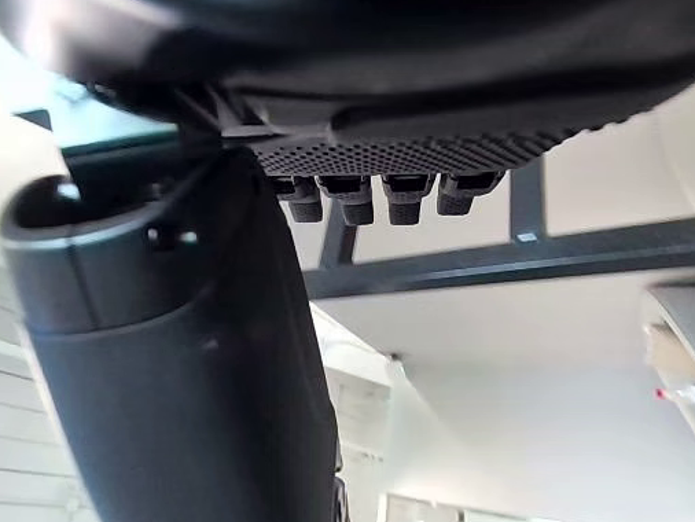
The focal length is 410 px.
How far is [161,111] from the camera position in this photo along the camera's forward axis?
0.05m

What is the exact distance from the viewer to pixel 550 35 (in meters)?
0.04

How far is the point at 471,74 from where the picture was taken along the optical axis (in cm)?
4.8

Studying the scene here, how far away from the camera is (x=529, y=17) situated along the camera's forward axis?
0.04m

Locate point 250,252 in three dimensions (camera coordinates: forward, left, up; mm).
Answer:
(56, 13, 1)

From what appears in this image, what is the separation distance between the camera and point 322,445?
71 millimetres

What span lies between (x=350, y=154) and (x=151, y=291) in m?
0.04

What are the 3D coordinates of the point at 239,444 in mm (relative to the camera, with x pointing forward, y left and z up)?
(53, 14, -24)

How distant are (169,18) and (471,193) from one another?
9.4 centimetres

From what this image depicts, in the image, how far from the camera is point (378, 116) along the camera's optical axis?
0.05 m

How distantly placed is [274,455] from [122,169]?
42 millimetres

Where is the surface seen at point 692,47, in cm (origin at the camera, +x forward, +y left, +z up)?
(4.7, -3.9, 2.4)

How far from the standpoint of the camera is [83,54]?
4.6cm

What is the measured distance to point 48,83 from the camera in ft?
0.16

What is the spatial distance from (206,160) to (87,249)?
0.68 inches

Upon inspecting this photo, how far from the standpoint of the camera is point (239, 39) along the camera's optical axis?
45mm
